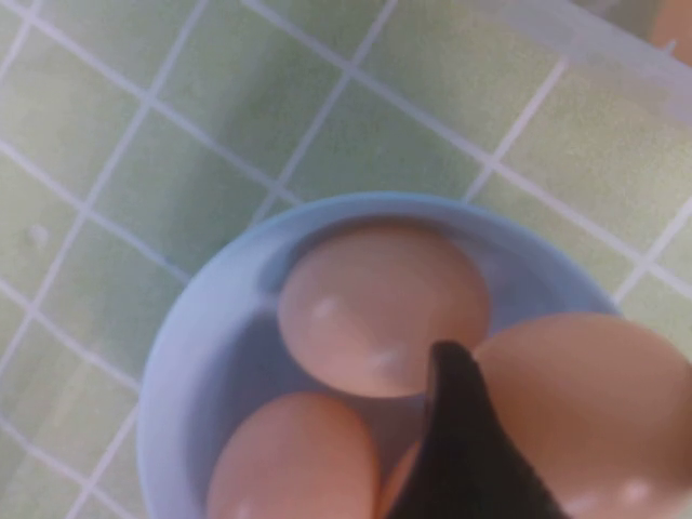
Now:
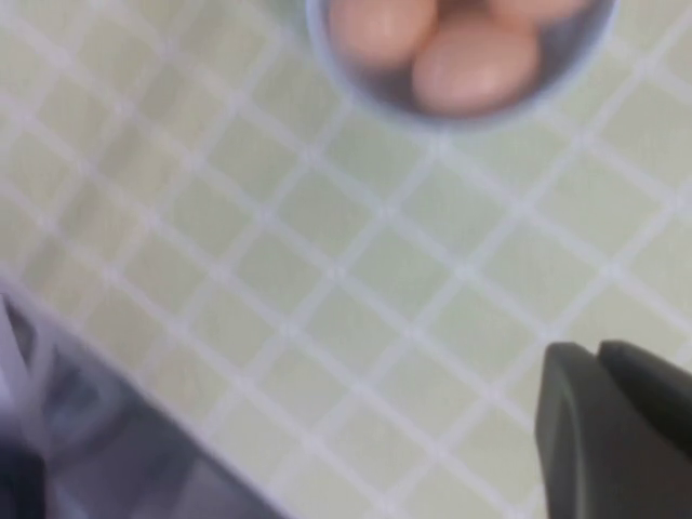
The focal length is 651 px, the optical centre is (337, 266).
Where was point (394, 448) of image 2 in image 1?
out of view
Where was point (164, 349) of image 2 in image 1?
out of view
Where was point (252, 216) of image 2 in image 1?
out of view
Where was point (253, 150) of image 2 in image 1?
out of view
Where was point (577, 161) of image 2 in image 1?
out of view
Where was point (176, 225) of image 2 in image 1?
out of view
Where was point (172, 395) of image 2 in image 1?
out of view
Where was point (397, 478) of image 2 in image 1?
out of view
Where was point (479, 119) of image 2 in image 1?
out of view
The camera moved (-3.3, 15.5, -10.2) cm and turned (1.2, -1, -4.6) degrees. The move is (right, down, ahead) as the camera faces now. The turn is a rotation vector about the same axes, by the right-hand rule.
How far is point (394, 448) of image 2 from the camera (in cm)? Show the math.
Match in image 1: out of view, so can't triangulate
Estimated depth ≈ 32.4 cm
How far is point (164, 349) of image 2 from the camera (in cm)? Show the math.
Match in image 1: out of view, so can't triangulate
Estimated depth ≈ 35.2 cm
